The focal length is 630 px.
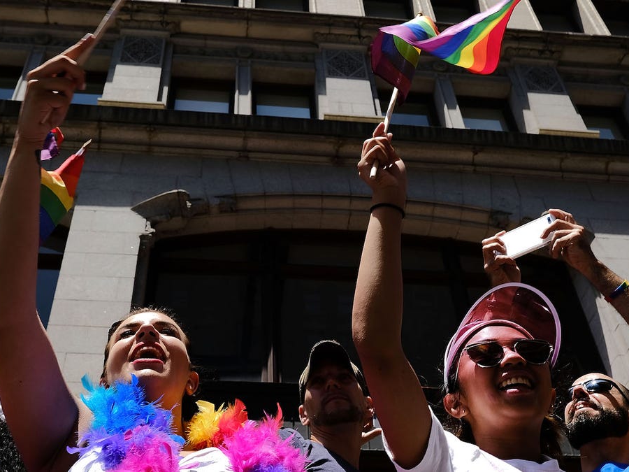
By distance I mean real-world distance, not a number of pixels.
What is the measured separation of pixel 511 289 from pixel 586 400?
1373 millimetres

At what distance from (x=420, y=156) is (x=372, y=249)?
8.55 metres

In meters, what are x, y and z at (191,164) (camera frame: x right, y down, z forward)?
(-2.03, -1.18, 10.37)

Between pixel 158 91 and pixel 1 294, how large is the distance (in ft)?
32.1

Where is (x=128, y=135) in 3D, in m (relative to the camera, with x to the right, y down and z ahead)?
(-3.06, -1.66, 10.27)

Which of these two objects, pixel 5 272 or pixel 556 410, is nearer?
pixel 5 272

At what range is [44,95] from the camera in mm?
2707

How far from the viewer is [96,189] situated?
9553 millimetres

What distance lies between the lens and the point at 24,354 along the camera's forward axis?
2632 millimetres

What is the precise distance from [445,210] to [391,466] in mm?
4646

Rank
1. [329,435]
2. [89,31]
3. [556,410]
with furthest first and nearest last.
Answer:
[89,31], [556,410], [329,435]

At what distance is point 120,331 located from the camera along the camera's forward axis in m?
3.45

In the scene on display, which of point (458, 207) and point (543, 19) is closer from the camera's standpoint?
point (458, 207)

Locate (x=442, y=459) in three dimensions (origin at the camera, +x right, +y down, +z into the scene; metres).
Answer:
(0.54, 0.94, 2.73)

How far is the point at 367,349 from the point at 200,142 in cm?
843

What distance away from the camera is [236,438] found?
10.2ft

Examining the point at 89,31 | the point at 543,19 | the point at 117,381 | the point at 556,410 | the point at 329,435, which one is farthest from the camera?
the point at 543,19

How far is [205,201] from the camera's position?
983cm

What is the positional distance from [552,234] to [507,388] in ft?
3.91

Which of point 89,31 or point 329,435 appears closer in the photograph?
point 329,435

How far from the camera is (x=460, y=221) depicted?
10757mm

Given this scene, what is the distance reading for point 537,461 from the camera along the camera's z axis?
3.18 m

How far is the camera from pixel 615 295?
3.78m
